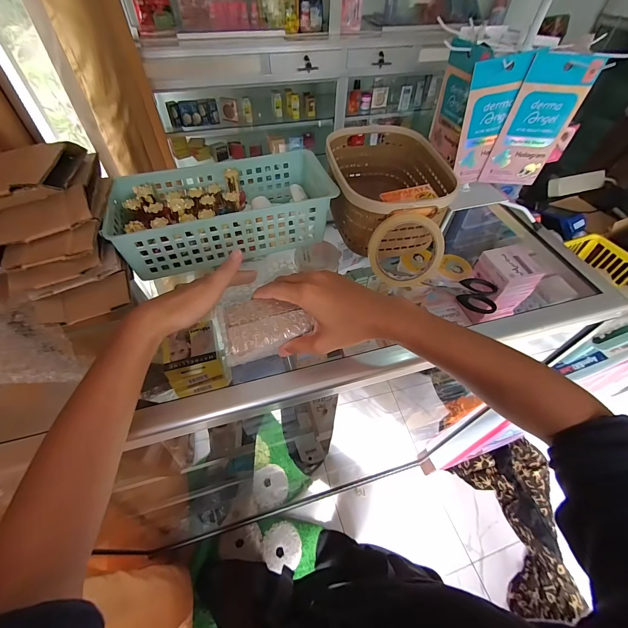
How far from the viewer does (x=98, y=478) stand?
24.9 centimetres

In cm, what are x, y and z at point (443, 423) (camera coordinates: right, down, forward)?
(54.5, 46.0, 131.2)

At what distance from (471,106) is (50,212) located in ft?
1.635

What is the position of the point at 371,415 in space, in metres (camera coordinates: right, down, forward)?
(0.244, 0.433, 1.330)

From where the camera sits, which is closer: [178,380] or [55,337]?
[55,337]

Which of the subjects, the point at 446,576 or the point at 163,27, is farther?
the point at 163,27

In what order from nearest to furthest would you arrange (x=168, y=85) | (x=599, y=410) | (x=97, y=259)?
(x=599, y=410), (x=97, y=259), (x=168, y=85)

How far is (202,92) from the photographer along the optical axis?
173.5 cm

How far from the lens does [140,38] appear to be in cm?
144.7

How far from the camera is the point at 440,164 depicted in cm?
45.2

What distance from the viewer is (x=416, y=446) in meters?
1.282

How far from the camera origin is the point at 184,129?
158.0cm

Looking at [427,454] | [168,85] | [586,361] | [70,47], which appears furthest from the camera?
[168,85]

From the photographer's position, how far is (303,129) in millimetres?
1691

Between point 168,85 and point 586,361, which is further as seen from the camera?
point 168,85

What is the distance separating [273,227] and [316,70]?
146.7 centimetres

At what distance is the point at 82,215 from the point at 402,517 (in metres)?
1.317

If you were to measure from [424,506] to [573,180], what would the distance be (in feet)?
3.944

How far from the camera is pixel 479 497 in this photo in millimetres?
1175

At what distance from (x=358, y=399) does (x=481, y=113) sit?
116.6 cm

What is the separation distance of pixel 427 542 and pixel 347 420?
49.1cm

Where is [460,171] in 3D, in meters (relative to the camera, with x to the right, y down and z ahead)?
(0.204, -0.197, 0.432)

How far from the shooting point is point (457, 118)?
413mm
